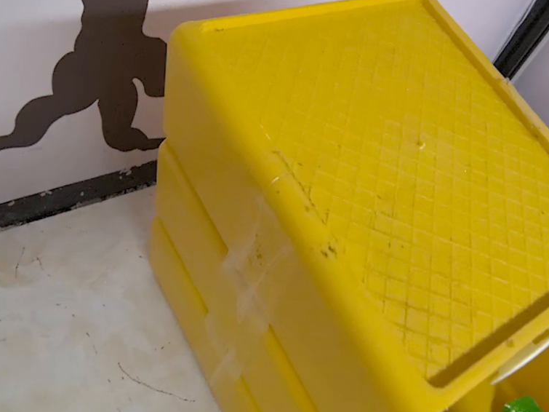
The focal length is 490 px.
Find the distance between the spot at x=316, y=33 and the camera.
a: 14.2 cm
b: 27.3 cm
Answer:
b
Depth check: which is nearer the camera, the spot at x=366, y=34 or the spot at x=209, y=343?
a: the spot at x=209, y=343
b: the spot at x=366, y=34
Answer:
b
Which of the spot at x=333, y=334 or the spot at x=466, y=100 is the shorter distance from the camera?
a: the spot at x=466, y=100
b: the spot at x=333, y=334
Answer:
b
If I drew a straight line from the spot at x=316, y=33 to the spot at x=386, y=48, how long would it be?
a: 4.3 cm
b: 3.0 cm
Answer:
a
